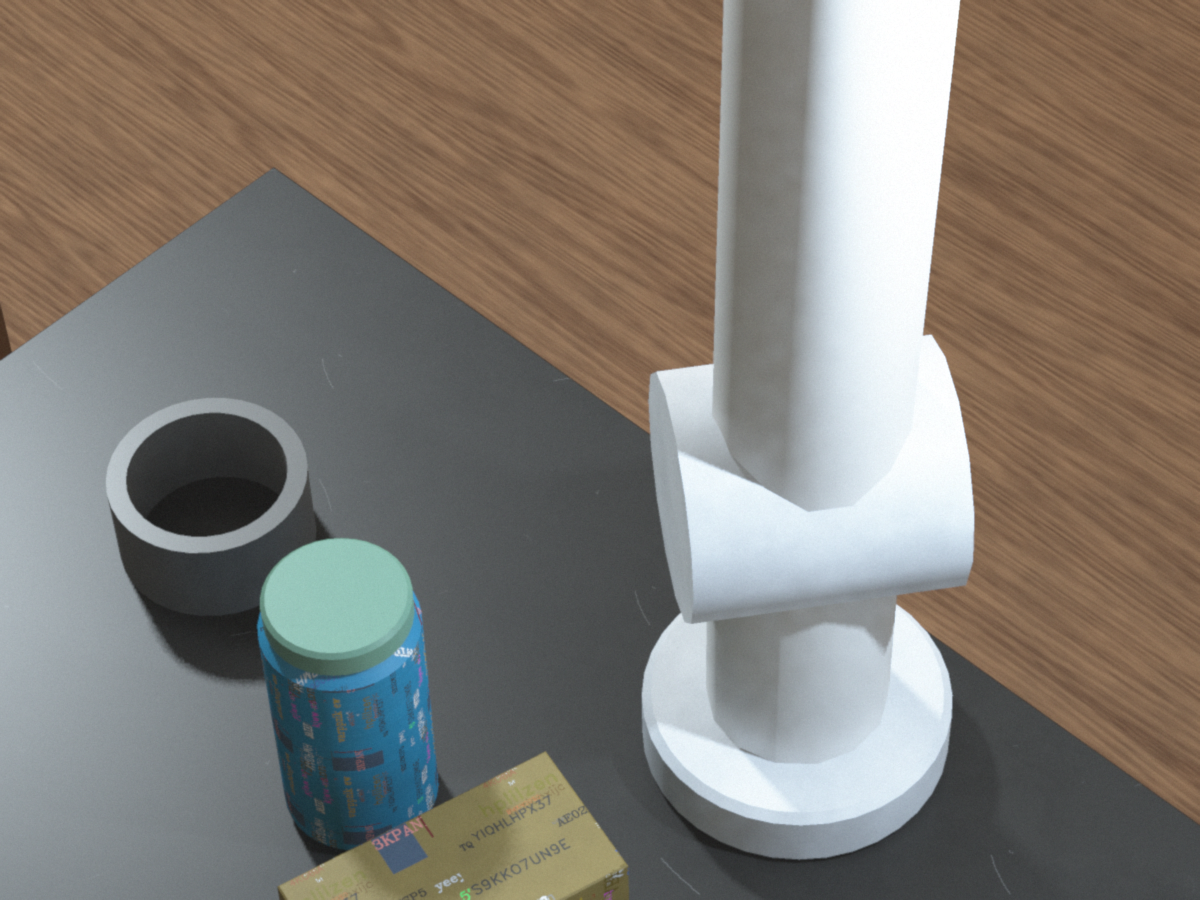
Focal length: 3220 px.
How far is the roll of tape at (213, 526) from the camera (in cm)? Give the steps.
Real size ≈ 10.5 cm
Edge pixels: (195, 400), (226, 614)
Size in pixels = √((226 − 195)² + (614 − 400)²) = 216 px
Distance = focal length × real size / size in pixels = 3220 × 10.5 / 216 = 156.5 cm
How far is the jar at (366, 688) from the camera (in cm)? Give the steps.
Real size ≈ 6.8 cm
Edge pixels: (269, 705), (427, 679)
Size in pixels = √((427 − 269)² + (705 − 679)²) = 160 px
Distance = focal length × real size / size in pixels = 3220 × 6.8 / 160 = 136.8 cm
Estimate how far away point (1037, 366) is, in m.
2.86
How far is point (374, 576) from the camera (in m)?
1.34
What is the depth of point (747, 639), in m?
1.36
